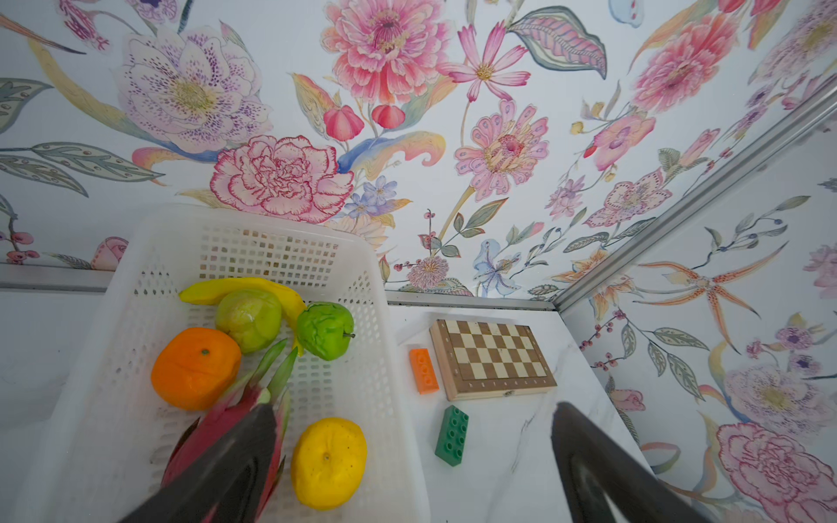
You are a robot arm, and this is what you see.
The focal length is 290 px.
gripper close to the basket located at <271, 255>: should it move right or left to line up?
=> left
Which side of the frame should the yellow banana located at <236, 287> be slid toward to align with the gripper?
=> right
